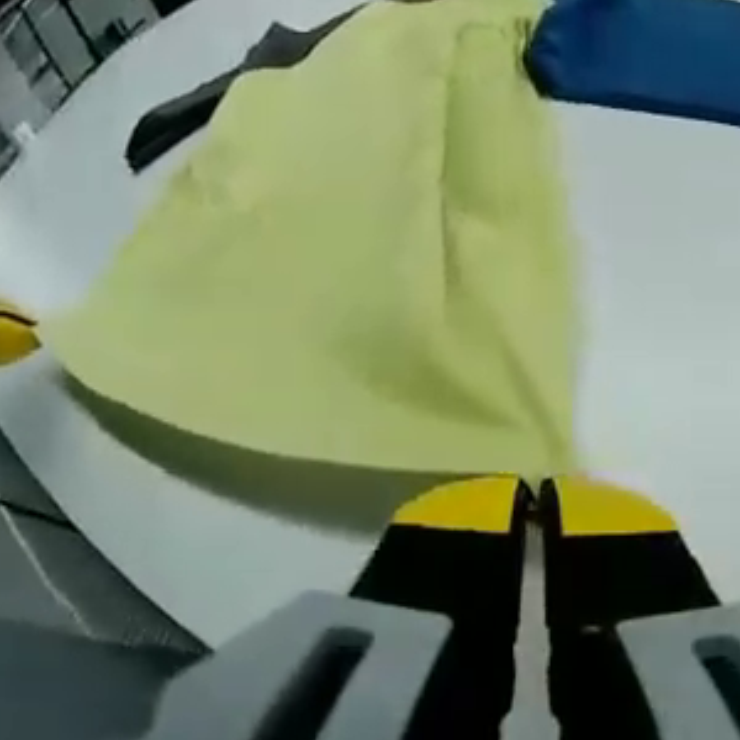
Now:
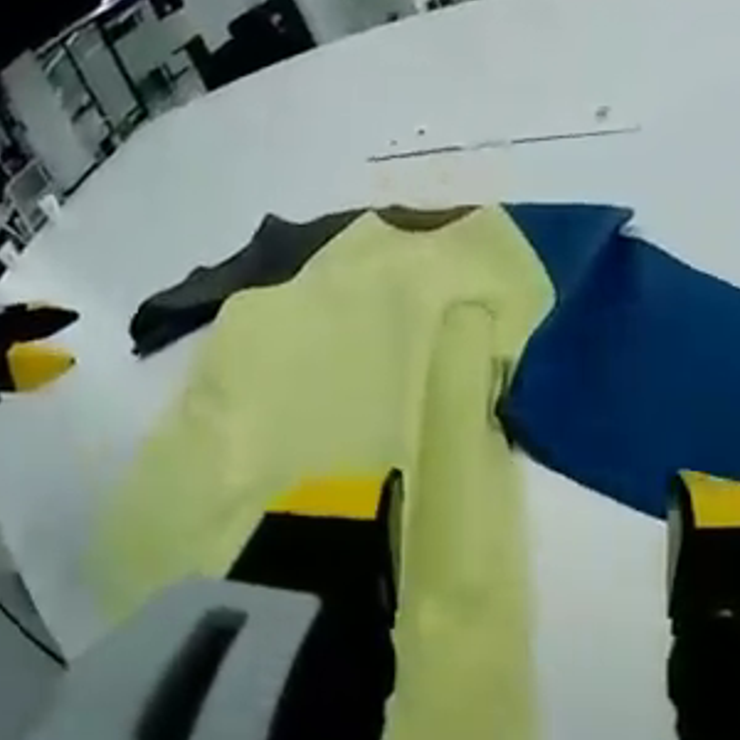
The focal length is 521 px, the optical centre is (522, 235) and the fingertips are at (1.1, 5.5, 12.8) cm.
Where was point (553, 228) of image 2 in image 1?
out of view
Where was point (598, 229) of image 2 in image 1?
out of view
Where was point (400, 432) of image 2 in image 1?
[423, 119]
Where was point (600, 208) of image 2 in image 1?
out of view
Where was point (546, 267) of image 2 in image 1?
out of view
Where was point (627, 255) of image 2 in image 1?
out of view
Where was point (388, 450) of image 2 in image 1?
[412, 137]
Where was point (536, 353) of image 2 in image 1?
[549, 36]
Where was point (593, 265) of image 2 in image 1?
out of view
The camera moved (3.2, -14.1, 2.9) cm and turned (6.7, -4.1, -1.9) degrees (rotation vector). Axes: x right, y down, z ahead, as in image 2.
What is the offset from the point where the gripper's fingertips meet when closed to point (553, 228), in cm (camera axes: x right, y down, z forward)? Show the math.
Match in image 1: out of view, so can't triangulate
Depth ≈ 33.8 cm
Right of the camera = (x − centre x) × depth ÷ focal length = (553 − 522) × 33.8 ÷ 521 = 2.0 cm
Down from the camera = (y − centre y) × depth ÷ focal length = (228 − 235) × 33.8 ÷ 521 = -0.5 cm
From the fingertips = (right, down, depth) − fingertips = (2.0, -0.5, 33.8) − (1.1, 5.5, 12.8) = (0.9, -6.0, 21.0) cm
Between the fingers? no
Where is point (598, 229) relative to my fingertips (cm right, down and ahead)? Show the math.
Match in image 1: out of view, so can't triangulate
Depth ≈ 32.2 cm
Right of the camera = (x − centre x) × depth ÷ focal length = (598 − 522) × 32.2 ÷ 521 = 4.7 cm
Down from the camera = (y − centre y) × depth ÷ focal length = (229 − 235) × 32.2 ÷ 521 = -0.4 cm
From the fingertips = (right, down, depth) − fingertips = (4.7, -0.4, 32.2) − (1.1, 5.5, 12.8) = (3.6, -5.9, 19.4) cm
Between the fingers? no
